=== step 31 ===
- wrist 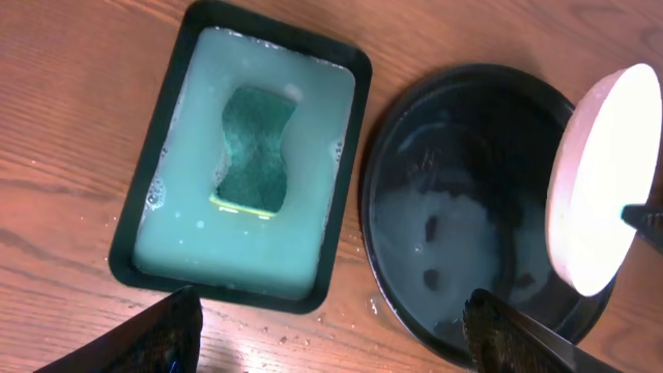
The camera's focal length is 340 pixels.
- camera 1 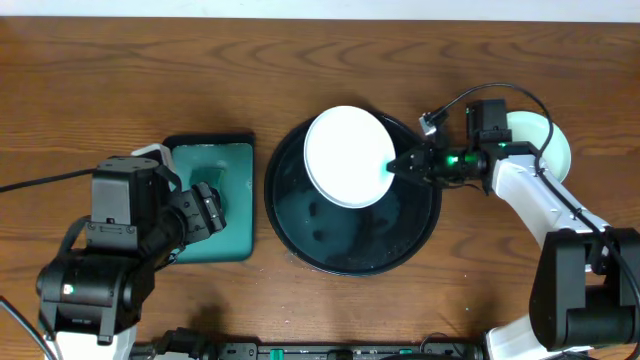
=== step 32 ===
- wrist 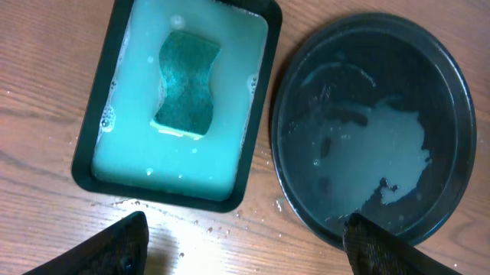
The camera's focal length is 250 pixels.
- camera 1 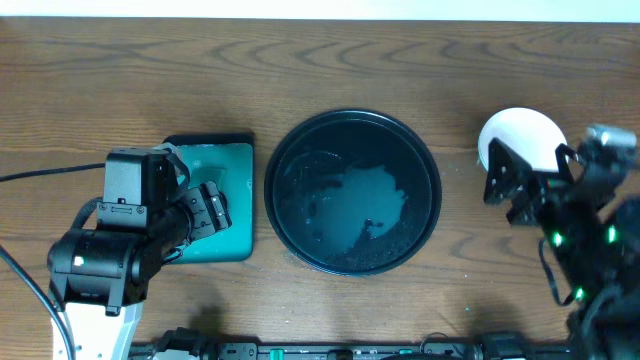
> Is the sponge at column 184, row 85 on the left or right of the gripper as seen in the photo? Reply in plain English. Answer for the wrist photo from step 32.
Left, no doubt.
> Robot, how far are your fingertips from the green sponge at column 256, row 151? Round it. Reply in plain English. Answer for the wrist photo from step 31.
10 inches.
